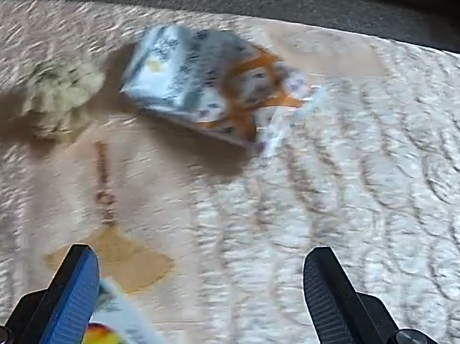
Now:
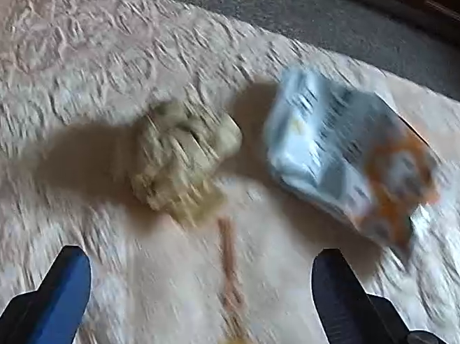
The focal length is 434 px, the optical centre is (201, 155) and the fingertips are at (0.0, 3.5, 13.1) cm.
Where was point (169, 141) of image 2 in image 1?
[38, 86]
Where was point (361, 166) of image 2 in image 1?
[218, 87]
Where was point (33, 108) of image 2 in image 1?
out of view
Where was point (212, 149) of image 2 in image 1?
[78, 89]
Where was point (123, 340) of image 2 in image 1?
[22, 232]
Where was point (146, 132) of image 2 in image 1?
[27, 85]
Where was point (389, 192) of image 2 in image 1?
[242, 101]
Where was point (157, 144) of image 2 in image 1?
[30, 90]
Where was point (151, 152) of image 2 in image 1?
[26, 96]
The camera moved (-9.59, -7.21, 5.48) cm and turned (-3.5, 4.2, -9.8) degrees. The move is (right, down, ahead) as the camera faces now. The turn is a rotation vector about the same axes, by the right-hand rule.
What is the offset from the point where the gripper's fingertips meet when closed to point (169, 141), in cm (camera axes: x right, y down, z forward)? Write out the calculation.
Same point in image 1: (38, 86)
Lens distortion: too large to triangulate
Estimated depth ≈ 19.2 cm
Right of the camera = (x - centre x) · depth / focal length = (169 - 201) · 19.2 / 434 = -1.4 cm
Down from the camera = (y - centre y) · depth / focal length = (141 - 155) · 19.2 / 434 = -0.6 cm
From the fingertips = (right, down, depth) - fingertips = (-1.4, -0.6, 19.2) - (0.0, 3.5, 13.1) = (-1.4, -4.1, 6.1) cm
Would closing now pinch that exact spot? no
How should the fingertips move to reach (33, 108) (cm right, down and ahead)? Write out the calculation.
Same point in image 1: out of view, so can't triangulate
Estimated depth ≈ 22.2 cm
Right of the camera ≈ -9.1 cm
Down from the camera ≈ -2.6 cm
From the fingertips = (right, down, depth) - fingertips = (-9.1, -2.6, 22.2) - (0.0, 3.5, 13.1) = (-9.1, -6.1, 9.1) cm
Would closing now pinch that exact spot? no
